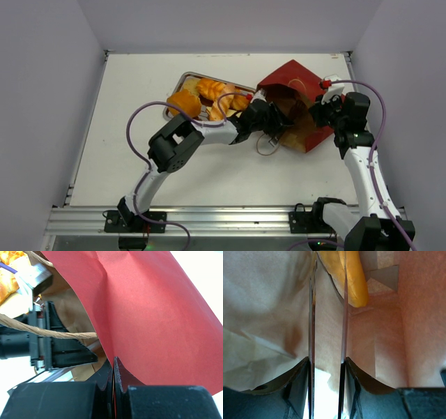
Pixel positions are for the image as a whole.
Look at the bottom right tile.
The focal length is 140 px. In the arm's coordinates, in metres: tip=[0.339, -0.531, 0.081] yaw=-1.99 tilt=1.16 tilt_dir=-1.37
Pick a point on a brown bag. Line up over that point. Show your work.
Brown bag: at (380, 349)
Where the gripper would land: (297, 350)
Error right in the image ≈ 0.102 m
Error up in the image ≈ -0.018 m
Image right, in the arm's axes = (cos(yaw), sin(yaw)) = (cos(-1.99), sin(-1.99)) = (-0.407, -0.913)
Image up, in the arm's axes = (-sin(yaw), cos(yaw)) = (0.913, -0.407)
Move = error right * image right + error up * image up = 0.102 * (-0.407, -0.913) + (-0.018) * (0.913, -0.407) = (-0.058, -0.086) m
Goal = tip + move = (0.339, -0.531) + (-0.058, -0.086) = (0.281, -0.617) m
Distance to move = sqrt((-0.058)^2 + (-0.086)^2) = 0.104 m
Lined up before moving (within 0.02 m)? 0.104 >= 0.02, so no
